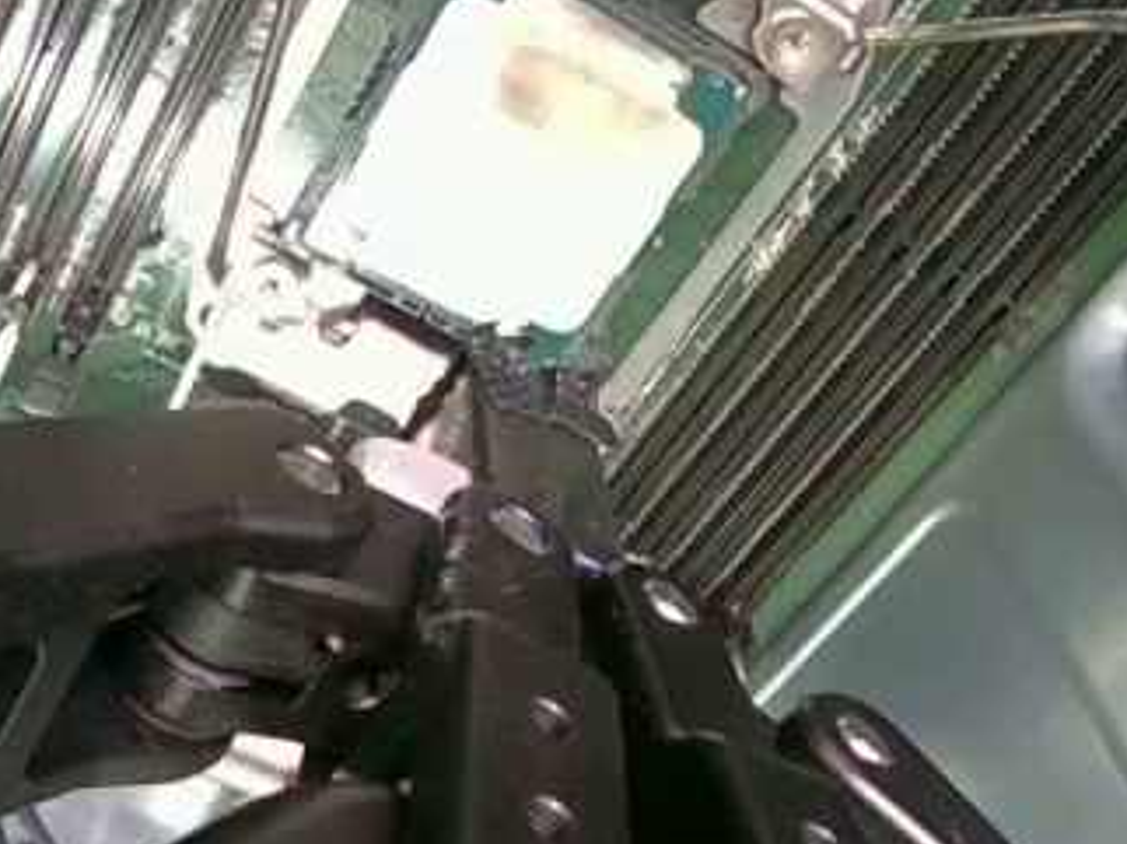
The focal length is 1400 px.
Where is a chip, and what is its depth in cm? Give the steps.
Location: (519, 159)
Edges: (435, 300), (607, 23)
Size in pixels = sqrt((607 - 435)**2 + (300 - 23)**2) = 326 px
True size ~ 4.7 cm
Depth = focal length * true size / size in pixels = 1400 * 4.7 / 326 = 20.2 cm
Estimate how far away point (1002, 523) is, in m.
0.219
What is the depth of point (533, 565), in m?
0.124
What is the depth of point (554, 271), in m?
0.210
